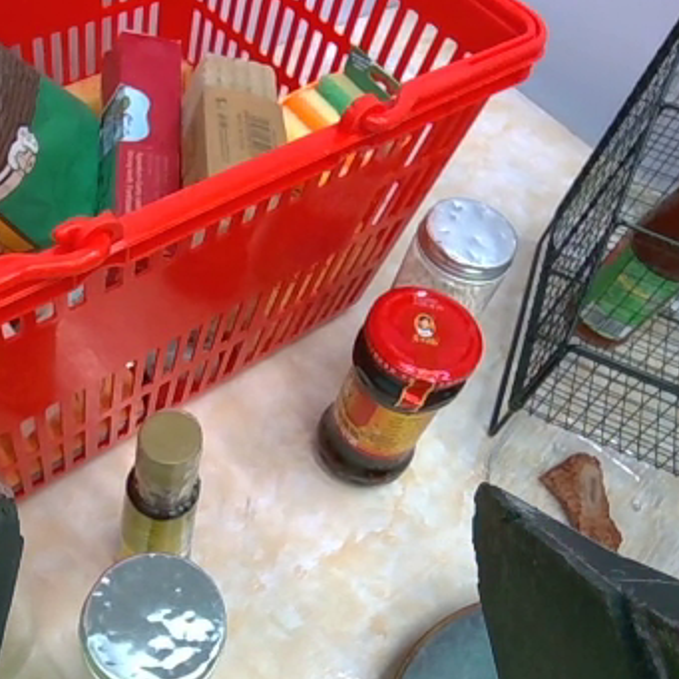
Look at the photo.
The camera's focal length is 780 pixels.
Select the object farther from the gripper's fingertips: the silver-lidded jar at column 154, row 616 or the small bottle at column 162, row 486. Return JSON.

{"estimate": "small bottle"}

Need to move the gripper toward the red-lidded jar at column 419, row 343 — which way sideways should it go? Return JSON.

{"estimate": "right"}

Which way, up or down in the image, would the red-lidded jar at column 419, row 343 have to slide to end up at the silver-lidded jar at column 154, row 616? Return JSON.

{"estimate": "down"}

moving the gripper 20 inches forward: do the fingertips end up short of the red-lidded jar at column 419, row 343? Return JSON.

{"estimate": false}

